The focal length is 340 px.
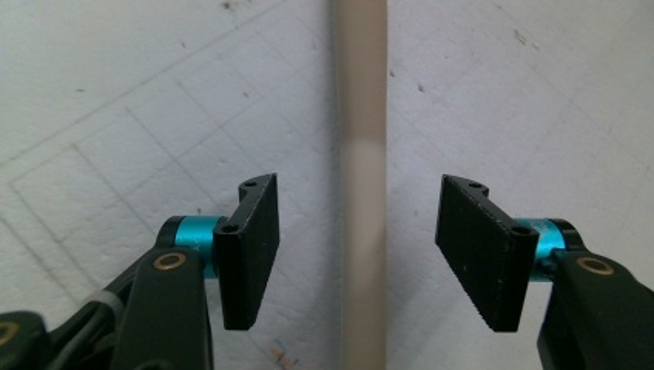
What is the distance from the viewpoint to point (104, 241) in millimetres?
101

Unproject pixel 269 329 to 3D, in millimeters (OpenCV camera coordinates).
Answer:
(-18, 44, 103)

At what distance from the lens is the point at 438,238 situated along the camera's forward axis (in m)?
0.117

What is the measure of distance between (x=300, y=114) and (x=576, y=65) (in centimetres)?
15.6

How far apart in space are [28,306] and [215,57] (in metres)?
0.100

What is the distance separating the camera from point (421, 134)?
0.140 m

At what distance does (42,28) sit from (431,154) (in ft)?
0.501

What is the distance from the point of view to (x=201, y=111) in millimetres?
122

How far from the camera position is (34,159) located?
0.343 ft

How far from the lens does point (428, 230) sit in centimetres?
12.6

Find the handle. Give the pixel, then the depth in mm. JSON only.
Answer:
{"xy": [363, 116], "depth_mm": 123}

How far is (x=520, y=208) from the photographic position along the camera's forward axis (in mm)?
138

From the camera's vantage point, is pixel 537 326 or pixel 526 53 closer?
pixel 537 326

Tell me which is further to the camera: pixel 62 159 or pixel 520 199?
pixel 520 199

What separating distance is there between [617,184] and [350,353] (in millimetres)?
149

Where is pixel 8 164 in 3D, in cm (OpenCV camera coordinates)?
(-9.8, -0.6, 10.2)

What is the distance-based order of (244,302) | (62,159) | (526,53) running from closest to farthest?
(244,302), (62,159), (526,53)

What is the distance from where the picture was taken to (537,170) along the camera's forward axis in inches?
5.81
